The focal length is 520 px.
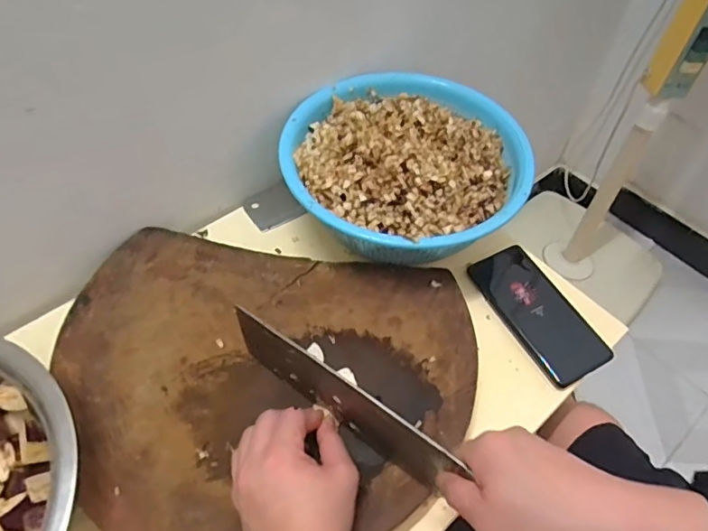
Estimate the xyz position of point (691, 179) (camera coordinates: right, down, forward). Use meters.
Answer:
(0.730, -0.187, 1.095)

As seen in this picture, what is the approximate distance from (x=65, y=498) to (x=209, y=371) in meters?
0.143

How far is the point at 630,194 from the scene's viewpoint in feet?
3.854

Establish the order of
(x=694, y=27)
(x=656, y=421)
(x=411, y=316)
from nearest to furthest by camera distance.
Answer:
(x=411, y=316) < (x=694, y=27) < (x=656, y=421)

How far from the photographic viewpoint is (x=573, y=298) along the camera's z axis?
550 millimetres

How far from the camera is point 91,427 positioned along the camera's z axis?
439 mm

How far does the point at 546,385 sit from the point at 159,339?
370 mm

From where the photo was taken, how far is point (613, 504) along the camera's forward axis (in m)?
0.278

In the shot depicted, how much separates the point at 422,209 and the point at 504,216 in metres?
0.083

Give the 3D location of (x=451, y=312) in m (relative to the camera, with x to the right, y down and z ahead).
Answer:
(0.096, 0.046, 0.512)

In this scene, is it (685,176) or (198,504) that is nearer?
(198,504)

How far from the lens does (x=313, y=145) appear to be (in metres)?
0.554

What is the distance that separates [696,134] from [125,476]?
3.953ft

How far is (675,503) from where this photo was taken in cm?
27.5

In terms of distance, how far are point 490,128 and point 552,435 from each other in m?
0.342

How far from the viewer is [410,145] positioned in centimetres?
52.2

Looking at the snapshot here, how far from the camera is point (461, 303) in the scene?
0.518m

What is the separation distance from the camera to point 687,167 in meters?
1.088

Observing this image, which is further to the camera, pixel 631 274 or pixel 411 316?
pixel 631 274

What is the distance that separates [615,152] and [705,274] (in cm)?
41.5

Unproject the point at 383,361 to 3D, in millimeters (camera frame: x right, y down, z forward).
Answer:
(27, 88, 478)

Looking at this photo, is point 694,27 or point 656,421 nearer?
point 694,27

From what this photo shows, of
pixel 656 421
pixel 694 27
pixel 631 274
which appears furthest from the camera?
pixel 631 274
